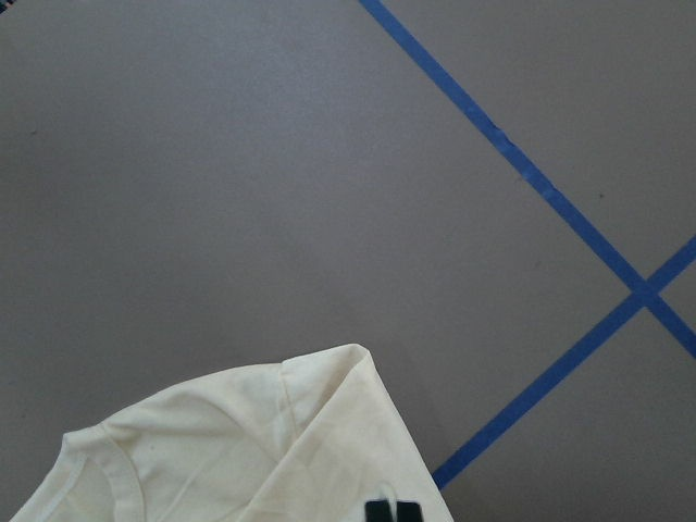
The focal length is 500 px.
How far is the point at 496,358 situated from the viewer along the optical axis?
290 mm

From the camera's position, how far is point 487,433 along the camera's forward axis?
0.285 m

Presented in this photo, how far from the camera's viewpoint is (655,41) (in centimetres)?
30.4

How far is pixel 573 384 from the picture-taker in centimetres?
28.6

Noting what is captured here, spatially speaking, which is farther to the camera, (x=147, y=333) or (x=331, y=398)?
(x=147, y=333)

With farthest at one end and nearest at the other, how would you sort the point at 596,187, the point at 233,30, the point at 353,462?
the point at 233,30
the point at 596,187
the point at 353,462

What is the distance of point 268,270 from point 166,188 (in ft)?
0.270

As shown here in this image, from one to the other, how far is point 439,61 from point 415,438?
227 millimetres

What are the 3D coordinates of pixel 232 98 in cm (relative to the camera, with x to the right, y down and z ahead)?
(-7.4, -10.1, 31.6)

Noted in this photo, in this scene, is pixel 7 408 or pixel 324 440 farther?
pixel 7 408

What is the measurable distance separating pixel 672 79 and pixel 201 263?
304mm

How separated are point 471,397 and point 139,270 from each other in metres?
0.212

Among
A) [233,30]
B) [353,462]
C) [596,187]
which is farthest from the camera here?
[233,30]

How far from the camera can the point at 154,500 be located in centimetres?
28.7

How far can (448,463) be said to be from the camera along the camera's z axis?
285 millimetres

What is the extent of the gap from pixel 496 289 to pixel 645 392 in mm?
100

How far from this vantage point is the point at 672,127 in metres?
0.298

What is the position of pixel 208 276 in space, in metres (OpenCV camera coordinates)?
(-0.085, 0.011, 0.304)

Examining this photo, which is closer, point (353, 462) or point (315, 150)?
point (353, 462)

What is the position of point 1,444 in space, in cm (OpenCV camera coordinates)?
(-20.8, 11.1, 29.9)

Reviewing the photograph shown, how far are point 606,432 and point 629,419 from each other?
0.015 metres

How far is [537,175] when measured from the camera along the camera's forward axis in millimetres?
299

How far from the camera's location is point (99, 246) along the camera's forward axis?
310 millimetres
